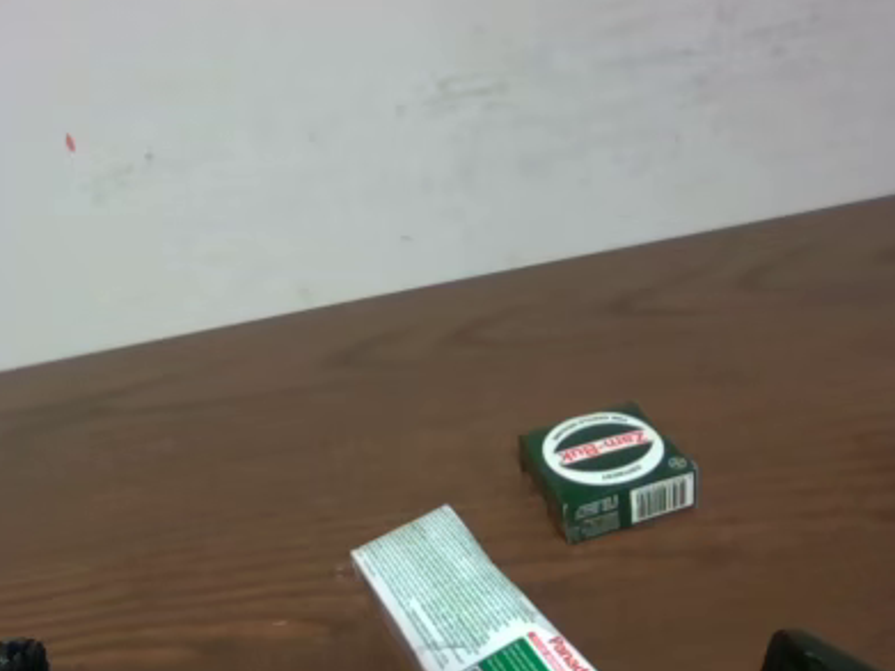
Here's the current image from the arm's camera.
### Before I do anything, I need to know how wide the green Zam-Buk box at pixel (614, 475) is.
Looks like 6.5 centimetres.

